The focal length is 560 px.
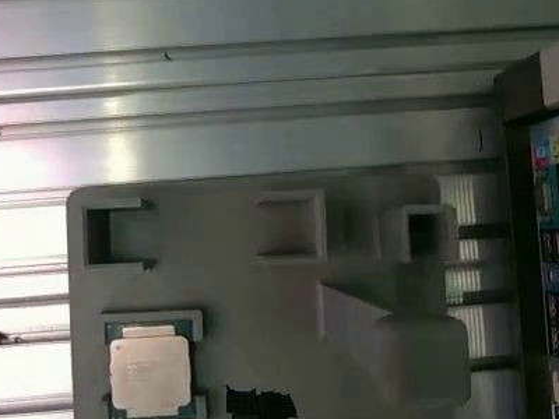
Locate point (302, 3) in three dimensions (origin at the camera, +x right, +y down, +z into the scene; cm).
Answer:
(1.3, -12.4, 33.5)

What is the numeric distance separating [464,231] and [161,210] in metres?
0.18

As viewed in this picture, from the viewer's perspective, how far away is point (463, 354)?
18.9 centimetres

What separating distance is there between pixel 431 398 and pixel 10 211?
24.6 cm

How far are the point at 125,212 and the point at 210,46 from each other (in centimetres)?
11.1

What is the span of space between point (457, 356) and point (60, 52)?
26.6 centimetres

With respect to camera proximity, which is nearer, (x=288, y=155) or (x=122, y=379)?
(x=122, y=379)

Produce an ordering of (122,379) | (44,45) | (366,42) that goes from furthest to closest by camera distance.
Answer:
1. (366,42)
2. (44,45)
3. (122,379)

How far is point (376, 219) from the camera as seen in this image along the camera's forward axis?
0.33 metres

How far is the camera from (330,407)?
0.32m

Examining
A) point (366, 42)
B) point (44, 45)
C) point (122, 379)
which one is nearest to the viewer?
point (122, 379)

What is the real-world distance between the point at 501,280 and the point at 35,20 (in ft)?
1.04

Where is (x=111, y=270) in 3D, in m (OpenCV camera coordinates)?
(-0.085, 0.031, 0.272)

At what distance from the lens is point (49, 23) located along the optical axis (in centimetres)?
31.4

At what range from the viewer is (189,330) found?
0.992ft

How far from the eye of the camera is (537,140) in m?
0.33

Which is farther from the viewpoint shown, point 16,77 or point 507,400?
point 507,400

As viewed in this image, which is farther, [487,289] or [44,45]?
[487,289]

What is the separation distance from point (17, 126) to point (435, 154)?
0.821ft

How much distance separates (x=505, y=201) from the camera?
1.140ft

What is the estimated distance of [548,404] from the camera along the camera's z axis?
1.081 ft

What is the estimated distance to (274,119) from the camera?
33.1 centimetres

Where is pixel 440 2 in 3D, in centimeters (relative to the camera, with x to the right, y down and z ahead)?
(9.8, -12.7, 34.7)
